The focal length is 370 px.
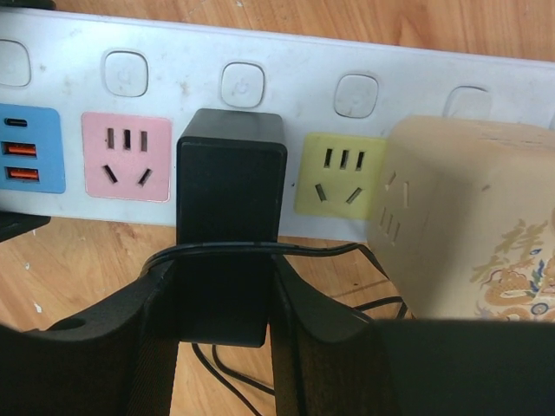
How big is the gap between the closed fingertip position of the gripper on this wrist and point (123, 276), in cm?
7.7

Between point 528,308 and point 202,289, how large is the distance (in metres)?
0.093

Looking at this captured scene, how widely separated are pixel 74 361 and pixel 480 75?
15.1 centimetres

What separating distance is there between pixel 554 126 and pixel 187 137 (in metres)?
0.136

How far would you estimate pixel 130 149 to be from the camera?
13.7cm

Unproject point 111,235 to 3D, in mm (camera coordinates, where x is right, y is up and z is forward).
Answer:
(-84, -14, 182)

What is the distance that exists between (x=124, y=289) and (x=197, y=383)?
0.153 m

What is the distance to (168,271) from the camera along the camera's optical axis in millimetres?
111

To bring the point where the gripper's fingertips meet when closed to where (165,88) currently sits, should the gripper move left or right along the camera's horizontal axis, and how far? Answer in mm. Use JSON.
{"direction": "left", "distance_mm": 20}

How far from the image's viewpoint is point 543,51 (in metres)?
0.171

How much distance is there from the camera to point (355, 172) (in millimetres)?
148

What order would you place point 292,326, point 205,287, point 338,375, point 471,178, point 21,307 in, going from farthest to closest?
point 21,307, point 205,287, point 471,178, point 292,326, point 338,375

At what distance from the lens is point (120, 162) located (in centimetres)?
13.9

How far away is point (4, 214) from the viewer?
5.61 inches

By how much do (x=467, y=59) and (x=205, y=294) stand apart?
0.122 meters

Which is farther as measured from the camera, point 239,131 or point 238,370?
point 238,370

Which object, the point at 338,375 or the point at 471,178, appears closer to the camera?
the point at 338,375

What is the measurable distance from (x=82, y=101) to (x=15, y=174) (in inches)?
1.64

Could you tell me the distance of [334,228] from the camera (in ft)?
0.516

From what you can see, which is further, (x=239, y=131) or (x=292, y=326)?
(x=239, y=131)

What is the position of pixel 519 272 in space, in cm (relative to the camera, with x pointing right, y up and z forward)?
(6.2, -1.7, 10.2)

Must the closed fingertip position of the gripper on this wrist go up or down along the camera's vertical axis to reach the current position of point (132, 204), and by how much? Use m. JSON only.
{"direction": "up", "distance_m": 0.020}

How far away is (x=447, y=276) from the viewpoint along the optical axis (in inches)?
4.10

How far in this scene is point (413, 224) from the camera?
121 mm

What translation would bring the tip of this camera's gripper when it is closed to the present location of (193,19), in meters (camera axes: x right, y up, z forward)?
(-0.014, 0.097, 0.003)

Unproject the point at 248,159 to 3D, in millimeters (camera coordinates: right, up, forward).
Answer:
(-8, 13, 104)

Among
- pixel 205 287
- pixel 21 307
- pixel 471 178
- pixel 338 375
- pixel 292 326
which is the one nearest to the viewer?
pixel 338 375
